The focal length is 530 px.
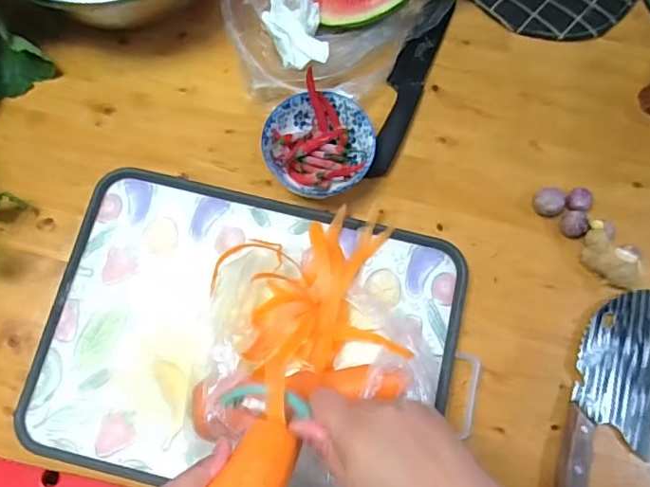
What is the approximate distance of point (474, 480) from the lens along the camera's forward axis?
0.34m

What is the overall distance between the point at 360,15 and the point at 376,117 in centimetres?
10.8

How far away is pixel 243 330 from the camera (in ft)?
1.61

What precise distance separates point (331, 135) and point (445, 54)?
0.595 ft

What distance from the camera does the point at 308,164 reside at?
54.9cm

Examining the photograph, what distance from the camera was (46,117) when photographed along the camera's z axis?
1.872 ft

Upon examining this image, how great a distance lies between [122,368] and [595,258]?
47.0cm

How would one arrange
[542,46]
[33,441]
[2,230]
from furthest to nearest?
[542,46]
[2,230]
[33,441]

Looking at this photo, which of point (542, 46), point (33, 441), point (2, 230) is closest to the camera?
point (33, 441)

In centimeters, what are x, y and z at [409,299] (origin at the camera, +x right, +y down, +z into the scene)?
(8.2, 5.5, 52.6)

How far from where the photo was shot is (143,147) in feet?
1.88

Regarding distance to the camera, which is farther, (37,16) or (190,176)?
(37,16)

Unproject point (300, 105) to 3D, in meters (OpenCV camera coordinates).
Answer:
(-0.025, -0.141, 0.543)

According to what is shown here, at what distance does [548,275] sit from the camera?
55.0 cm

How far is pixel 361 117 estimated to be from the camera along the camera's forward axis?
1.762 ft

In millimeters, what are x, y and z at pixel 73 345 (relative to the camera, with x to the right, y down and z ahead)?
(-241, 98, 499)

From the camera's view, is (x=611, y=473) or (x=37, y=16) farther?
(x=37, y=16)

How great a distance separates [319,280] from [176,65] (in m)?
0.30

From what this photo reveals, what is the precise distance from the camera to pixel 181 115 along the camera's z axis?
584mm

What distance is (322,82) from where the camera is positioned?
0.58 metres

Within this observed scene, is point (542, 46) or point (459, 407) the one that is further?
point (542, 46)

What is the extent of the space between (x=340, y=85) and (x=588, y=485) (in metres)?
0.46

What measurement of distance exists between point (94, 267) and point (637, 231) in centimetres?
56.2
